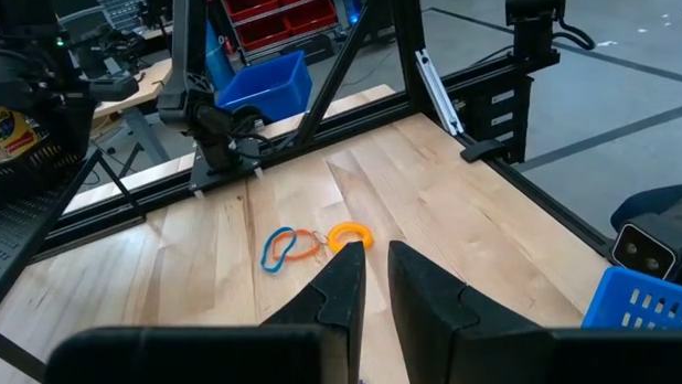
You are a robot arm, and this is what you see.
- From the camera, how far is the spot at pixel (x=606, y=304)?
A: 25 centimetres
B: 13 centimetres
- A
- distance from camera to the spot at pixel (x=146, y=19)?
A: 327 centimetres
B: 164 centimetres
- A
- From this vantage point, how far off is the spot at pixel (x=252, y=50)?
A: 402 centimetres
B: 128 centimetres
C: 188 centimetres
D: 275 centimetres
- A
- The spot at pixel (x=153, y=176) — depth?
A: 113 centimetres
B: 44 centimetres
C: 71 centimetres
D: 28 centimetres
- C
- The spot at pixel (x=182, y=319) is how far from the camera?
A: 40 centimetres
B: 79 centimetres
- A
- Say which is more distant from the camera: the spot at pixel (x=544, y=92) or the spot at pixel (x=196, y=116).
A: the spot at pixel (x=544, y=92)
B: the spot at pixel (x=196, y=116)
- A
